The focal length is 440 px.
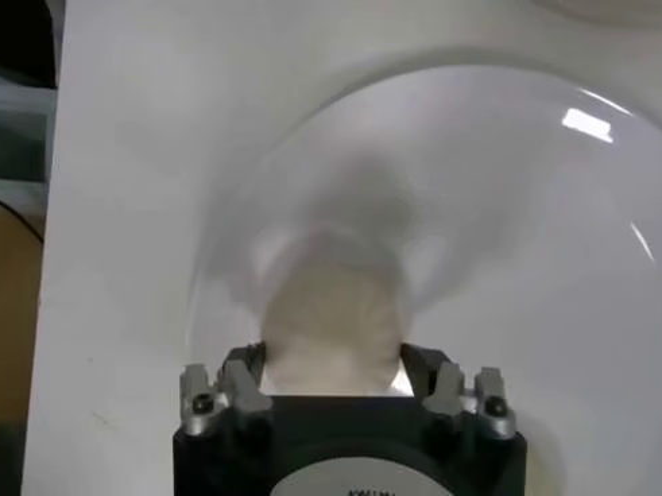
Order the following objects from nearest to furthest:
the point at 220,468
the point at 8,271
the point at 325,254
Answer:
the point at 220,468
the point at 325,254
the point at 8,271

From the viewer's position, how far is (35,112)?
75.5 centimetres

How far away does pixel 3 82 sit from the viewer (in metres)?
0.74

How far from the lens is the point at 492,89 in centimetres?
24.4

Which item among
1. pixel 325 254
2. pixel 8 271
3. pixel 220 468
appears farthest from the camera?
pixel 8 271

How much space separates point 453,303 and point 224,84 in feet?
0.62

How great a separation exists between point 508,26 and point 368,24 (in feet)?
0.28

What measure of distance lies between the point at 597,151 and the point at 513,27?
0.09 m

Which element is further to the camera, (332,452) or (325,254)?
(325,254)

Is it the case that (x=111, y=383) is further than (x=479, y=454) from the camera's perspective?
Yes

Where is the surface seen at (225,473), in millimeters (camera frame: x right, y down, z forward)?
(-31, 66, 128)

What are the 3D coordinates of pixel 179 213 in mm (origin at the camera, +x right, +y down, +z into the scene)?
(-91, -21, 261)

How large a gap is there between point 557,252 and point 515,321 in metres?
0.05

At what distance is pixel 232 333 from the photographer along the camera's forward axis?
0.804 feet

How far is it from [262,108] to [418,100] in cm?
9.1

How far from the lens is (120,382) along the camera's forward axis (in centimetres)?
25.8

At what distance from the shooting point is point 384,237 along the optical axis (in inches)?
10.12

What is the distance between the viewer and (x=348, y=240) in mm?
255

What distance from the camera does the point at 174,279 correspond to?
26.0cm

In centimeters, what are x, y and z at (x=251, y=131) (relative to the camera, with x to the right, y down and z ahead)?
(-4.8, -7.0, 26.3)

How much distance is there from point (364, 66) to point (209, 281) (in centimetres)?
15.6

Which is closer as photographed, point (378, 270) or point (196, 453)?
point (196, 453)

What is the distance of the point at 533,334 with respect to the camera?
0.26 m
